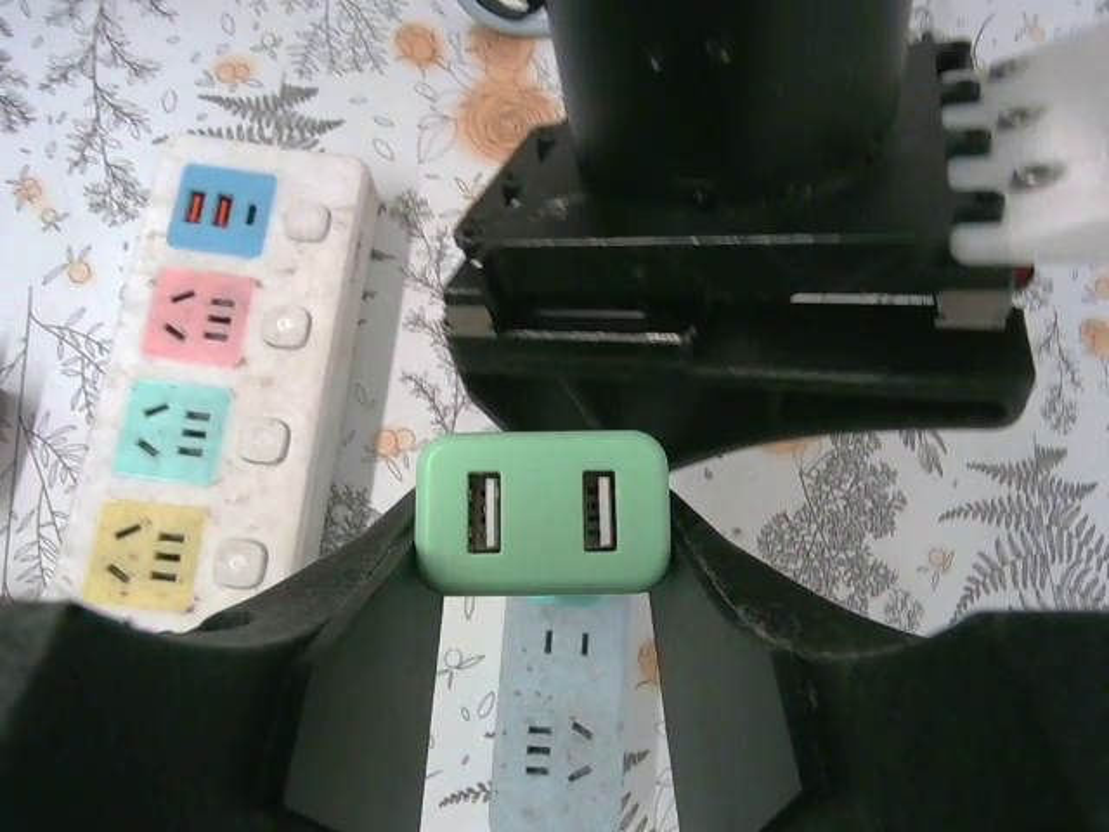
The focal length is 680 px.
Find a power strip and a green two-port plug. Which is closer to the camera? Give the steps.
Power strip: pixel (198, 510), depth ≈ 22.8 cm
Green two-port plug: pixel (548, 515), depth ≈ 10.7 cm
Depths: 10.7 < 22.8
Closer to the camera: green two-port plug
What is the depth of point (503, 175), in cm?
13.9
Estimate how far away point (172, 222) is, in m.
0.248
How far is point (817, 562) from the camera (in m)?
0.279
